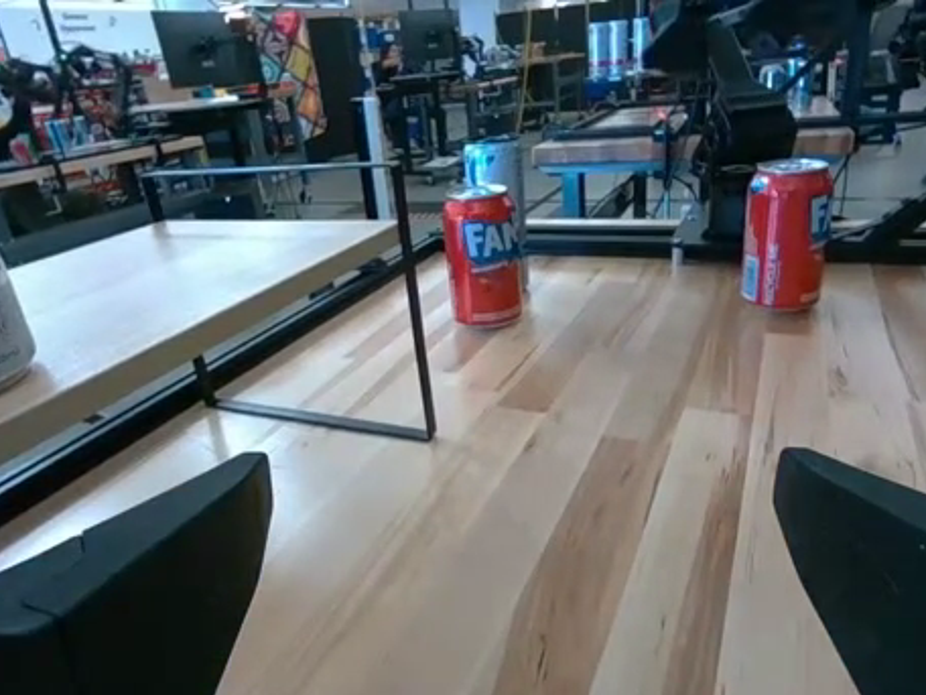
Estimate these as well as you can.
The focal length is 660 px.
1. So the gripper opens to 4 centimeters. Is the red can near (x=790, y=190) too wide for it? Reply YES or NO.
YES
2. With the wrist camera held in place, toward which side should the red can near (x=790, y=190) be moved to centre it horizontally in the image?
left
